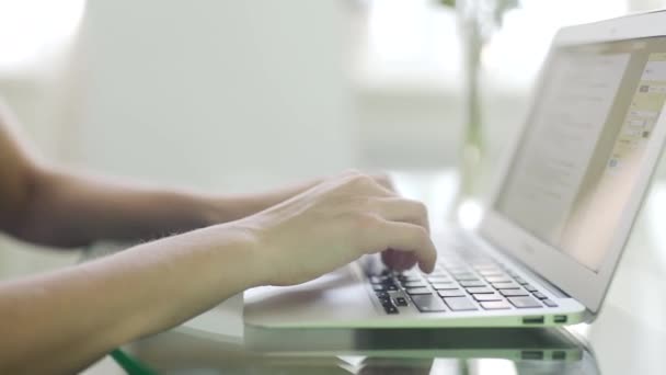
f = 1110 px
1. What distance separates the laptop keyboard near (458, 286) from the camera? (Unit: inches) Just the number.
26.2
